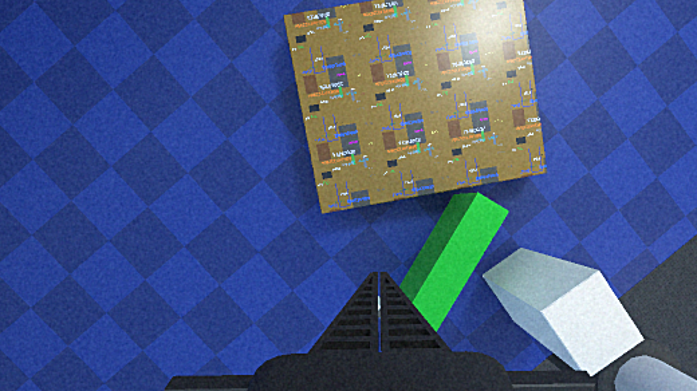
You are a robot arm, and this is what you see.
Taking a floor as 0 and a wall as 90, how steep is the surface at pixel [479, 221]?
roughly 0 degrees
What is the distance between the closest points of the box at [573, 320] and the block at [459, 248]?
roughly 0.04 m
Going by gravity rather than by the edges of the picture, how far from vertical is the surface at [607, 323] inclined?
roughly 90 degrees
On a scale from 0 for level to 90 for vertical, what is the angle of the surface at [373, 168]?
roughly 0 degrees
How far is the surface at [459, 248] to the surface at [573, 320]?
roughly 0.10 m
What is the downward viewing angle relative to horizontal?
roughly 88 degrees
